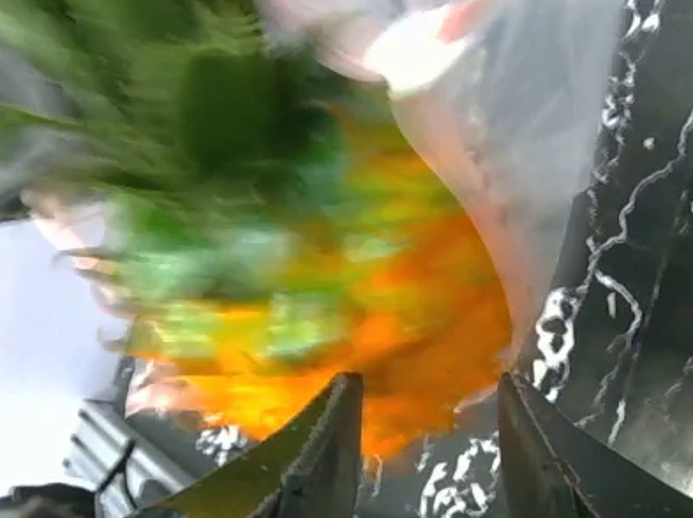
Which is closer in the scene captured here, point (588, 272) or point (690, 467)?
point (690, 467)

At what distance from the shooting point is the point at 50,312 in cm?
79.4

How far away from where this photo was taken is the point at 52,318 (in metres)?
0.796

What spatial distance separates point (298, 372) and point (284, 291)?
0.020 m

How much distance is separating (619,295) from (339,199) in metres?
0.243

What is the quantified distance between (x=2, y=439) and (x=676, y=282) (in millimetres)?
734

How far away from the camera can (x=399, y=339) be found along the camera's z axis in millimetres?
158

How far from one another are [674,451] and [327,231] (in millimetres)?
236

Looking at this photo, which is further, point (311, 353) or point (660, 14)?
point (660, 14)

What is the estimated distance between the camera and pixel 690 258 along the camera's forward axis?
1.049ft

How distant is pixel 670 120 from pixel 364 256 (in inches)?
10.55

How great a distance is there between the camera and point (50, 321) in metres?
0.796

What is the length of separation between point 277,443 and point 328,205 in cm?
6.0

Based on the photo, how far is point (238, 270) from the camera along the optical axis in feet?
0.493

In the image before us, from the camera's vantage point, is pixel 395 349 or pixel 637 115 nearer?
pixel 395 349

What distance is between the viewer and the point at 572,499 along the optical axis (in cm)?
7.8

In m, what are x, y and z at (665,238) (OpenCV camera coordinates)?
(0.161, -0.011, 0.333)

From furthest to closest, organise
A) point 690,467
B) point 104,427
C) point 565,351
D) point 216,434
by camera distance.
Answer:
1. point 104,427
2. point 216,434
3. point 565,351
4. point 690,467

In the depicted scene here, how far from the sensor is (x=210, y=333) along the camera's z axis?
15.6cm

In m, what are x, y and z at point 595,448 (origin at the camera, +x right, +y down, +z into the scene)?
(0.035, 0.027, 0.094)

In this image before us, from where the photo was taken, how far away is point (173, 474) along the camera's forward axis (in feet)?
2.083

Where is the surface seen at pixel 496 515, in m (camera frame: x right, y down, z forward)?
(0.082, 0.141, 0.365)

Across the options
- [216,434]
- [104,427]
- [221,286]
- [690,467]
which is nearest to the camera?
[221,286]
